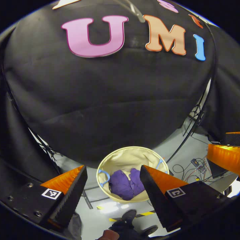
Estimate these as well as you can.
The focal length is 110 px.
distance from the laundry hamper at (x=133, y=157) to the purple clothes at (x=126, y=184) is roughly twenty-five centimetres
distance from pixel (x=65, y=161) to pixel (x=96, y=74) is roughly one hundred three centimetres
distance from pixel (x=103, y=170) to pixel (x=139, y=55) is roughly seventy centimetres
distance from pixel (x=151, y=71) to pixel (x=181, y=162) is roughly one hundred four centimetres
Judging by eye, the purple clothes at (x=126, y=184) are sixty-four centimetres from the camera.
The range from the camera to the laundry hamper at (x=133, y=157) is sixty-six centimetres.
Of the two, pixel (x=103, y=170) and pixel (x=96, y=74), the farther is pixel (x=103, y=170).
The camera sees pixel (x=139, y=55) at a depth of forty-one centimetres.
